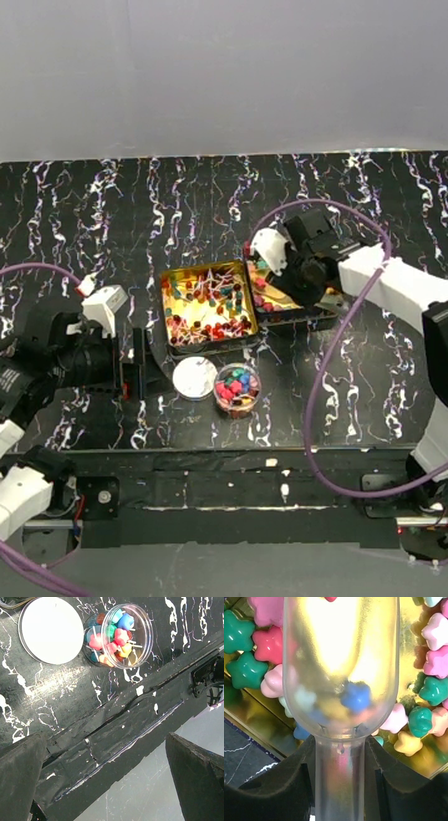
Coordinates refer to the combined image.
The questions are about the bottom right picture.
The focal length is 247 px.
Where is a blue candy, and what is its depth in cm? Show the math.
Location: (355, 696)
Edges: (354, 713), (357, 683)
Size in the image = sqrt((357 - 354)^2 + (713 - 683)^2) = 30 px
Actual size ≈ 1.5 cm
Distance from the camera = focal length * actual size / size in the image = 247 * 1.5 / 30 = 12.3 cm
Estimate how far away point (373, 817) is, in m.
0.085
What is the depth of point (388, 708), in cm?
12.6
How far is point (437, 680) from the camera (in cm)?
18.1
